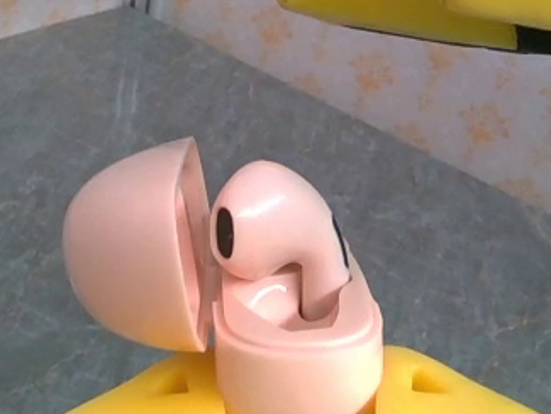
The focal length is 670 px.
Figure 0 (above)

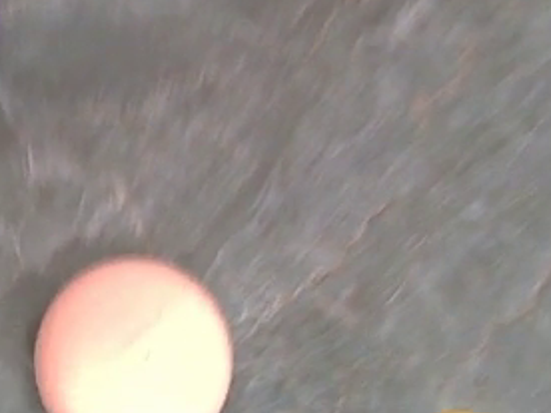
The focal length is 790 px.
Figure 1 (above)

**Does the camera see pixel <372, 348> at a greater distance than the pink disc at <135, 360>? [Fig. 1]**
Yes.

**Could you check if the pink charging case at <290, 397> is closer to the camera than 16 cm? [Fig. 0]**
Yes.

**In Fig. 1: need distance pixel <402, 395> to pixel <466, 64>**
Pixel <402, 395> and pixel <466, 64> sit about 11.7 cm from each other.

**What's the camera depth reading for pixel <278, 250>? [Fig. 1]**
The distance from the camera to pixel <278, 250> is 23.4 cm.

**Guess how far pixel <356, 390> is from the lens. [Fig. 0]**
Relative to the camera, pixel <356, 390> sits at a depth of 7.4 cm.

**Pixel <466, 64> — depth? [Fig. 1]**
Looking through the camera, pixel <466, 64> is about 28.5 cm away.

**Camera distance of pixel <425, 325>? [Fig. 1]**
By my estimate, pixel <425, 325> is 25.0 cm from the camera.

